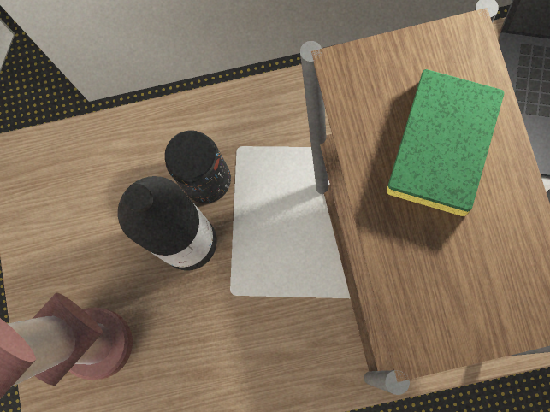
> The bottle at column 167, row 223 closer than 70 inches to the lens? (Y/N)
Y
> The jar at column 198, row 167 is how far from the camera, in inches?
41.9 inches
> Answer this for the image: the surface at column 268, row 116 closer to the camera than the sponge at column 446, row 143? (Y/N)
N
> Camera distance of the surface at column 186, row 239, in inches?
39.5 inches
